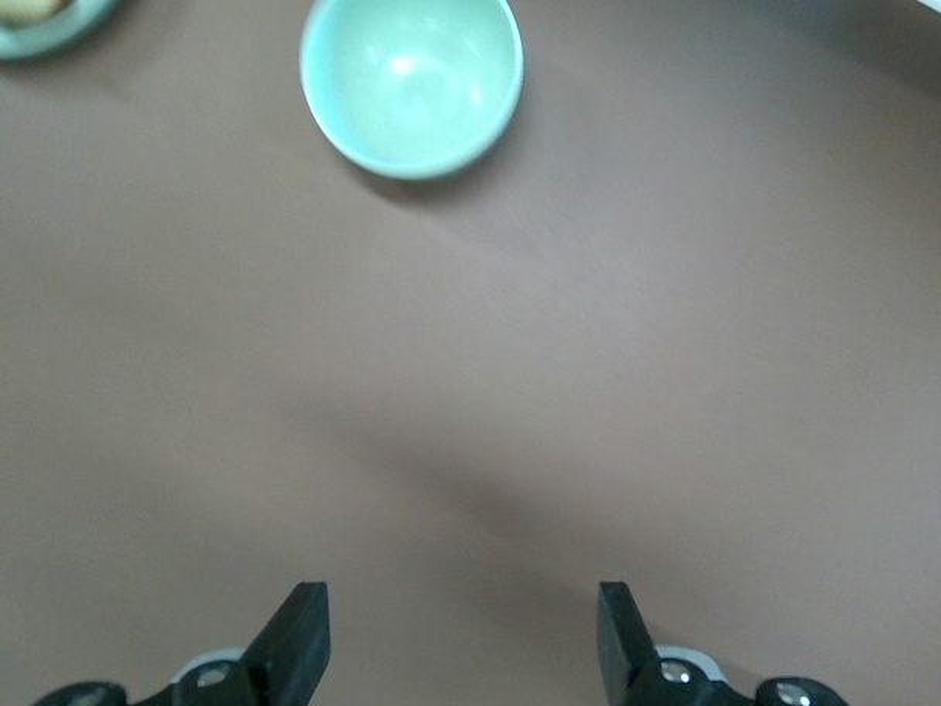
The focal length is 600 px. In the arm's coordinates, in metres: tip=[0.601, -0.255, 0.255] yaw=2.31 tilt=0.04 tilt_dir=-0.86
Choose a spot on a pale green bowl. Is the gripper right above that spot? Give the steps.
Pale green bowl: at (410, 81)
Where the gripper would land: (502, 434)
Gap right in the picture ≈ -0.057 m
Gap up in the picture ≈ 0.242 m
Picture right, in the arm's axes = (cos(yaw), sin(yaw)) = (cos(2.31), sin(2.31)) = (-0.674, 0.739)
Picture up, in the arm's axes = (-sin(yaw), cos(yaw)) = (-0.739, -0.674)
Move = gap right × picture right + gap up × picture up = -0.057 × (-0.674, 0.739) + 0.242 × (-0.739, -0.674) = (-0.140, -0.205) m
Target = tip + move = (0.601, -0.255) + (-0.140, -0.205) = (0.461, -0.460) m
Length of the move = √((-0.140)² + (-0.205)²) = 0.248 m
Lined up (within 0.02 m)? 0.248 ≥ 0.02, so no
